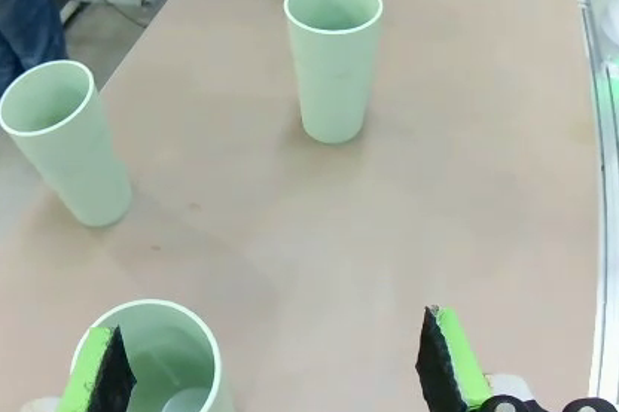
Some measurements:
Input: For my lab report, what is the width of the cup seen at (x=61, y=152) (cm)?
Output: To grasp the cup seen at (x=61, y=152), the gripper must open about 7.4cm.
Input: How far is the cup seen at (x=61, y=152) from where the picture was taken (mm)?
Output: The estimated depth of the cup seen at (x=61, y=152) from the camera is 436mm.
